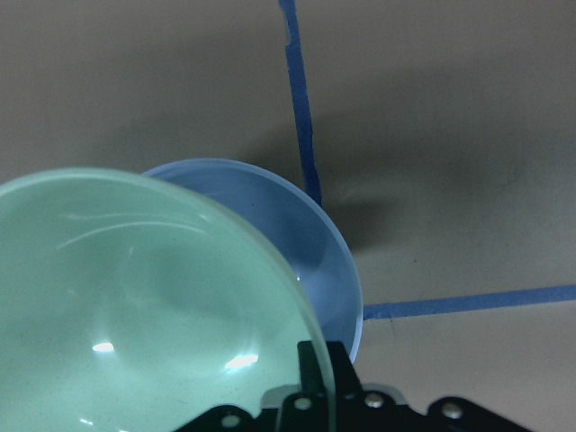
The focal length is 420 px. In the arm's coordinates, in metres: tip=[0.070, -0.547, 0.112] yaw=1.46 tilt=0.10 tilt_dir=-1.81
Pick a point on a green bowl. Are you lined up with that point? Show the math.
Green bowl: pixel (153, 310)
Spot straight below the gripper: (327, 307)
Gap right in the image: about -0.081 m
Gap up in the image: about 0.012 m
Image right, in the arm's axes = (cos(yaw), sin(yaw)) = (cos(1.46), sin(1.46)) = (0.111, 0.994)
Image up, in the arm's axes = (-sin(yaw), cos(yaw)) = (-0.994, 0.111)
Move = gap right * image right + gap up * image up = -0.081 * (0.111, 0.994) + 0.012 * (-0.994, 0.111) = (-0.021, -0.079) m
New position = tip + move = (0.070, -0.547) + (-0.021, -0.079) = (0.049, -0.626) m
Length of the move = sqrt((-0.021)^2 + (-0.079)^2) = 0.082 m
Lined up (within 0.02 m)? 0.082 >= 0.02, so no
